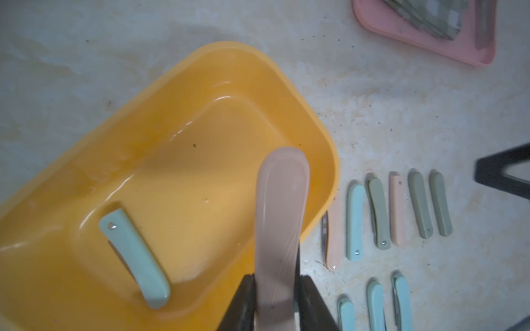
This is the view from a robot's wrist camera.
The yellow-orange rectangular plastic storage box near (x=172, y=94) appears at a camera distance of 15.4 cm.
Of the beige marble-patterned tabletop near (x=387, y=115) and the mint-green folding fruit knife near (x=134, y=255), the lower depth value goes to the mint-green folding fruit knife.
The flat pink tray near (x=402, y=34) lies at roughly 28.2 cm from the camera.
